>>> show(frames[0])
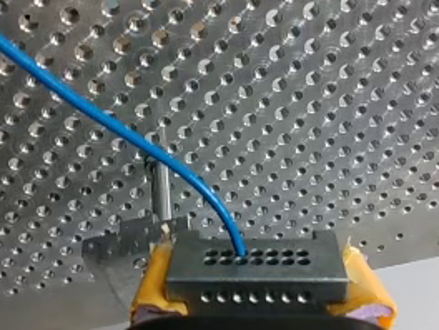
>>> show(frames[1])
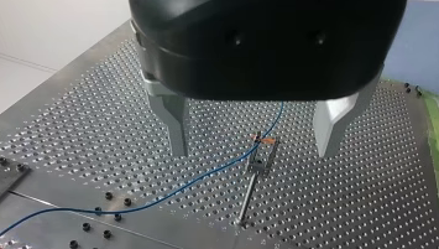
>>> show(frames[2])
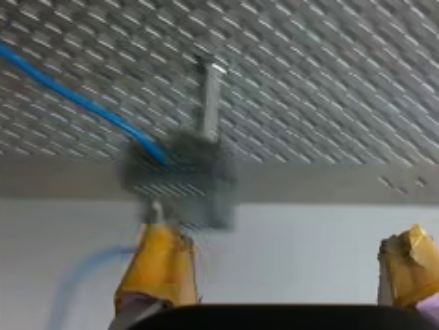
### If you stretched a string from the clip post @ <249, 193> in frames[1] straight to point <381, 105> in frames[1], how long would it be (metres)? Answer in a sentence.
Taking depth into account, the clip post @ <249, 193> in frames[1] and point <381, 105> in frames[1] are 0.543 m apart.

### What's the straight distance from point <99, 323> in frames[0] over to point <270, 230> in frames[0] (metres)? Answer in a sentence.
The Euclidean distance from point <99, 323> in frames[0] to point <270, 230> in frames[0] measures 0.167 m.

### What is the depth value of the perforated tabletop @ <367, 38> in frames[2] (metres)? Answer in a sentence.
The range from the camera to the perforated tabletop @ <367, 38> in frames[2] is 0.343 m.

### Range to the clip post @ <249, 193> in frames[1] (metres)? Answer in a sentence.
Along the camera's viewing axis, the clip post @ <249, 193> in frames[1] is 0.524 m out.

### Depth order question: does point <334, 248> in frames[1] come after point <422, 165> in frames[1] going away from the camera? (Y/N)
N

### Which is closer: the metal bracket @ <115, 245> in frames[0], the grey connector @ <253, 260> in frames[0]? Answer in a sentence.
For the metal bracket @ <115, 245> in frames[0] versus the grey connector @ <253, 260> in frames[0], closer to the camera is the grey connector.

